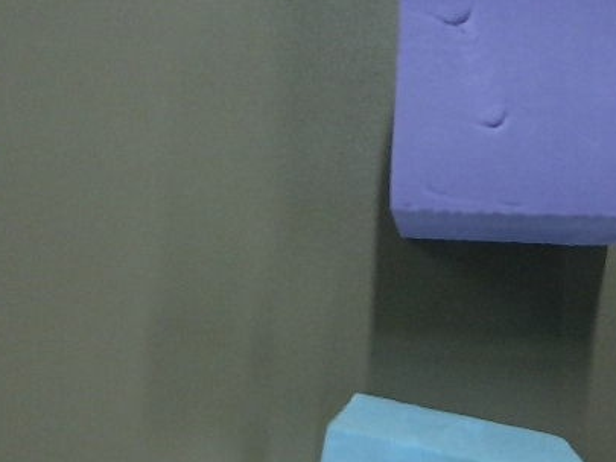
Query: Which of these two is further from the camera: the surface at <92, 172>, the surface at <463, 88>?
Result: the surface at <92, 172>
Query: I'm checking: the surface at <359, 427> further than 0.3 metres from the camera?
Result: no
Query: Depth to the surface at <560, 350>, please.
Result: 0.198 metres
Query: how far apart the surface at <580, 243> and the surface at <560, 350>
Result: 0.031 metres
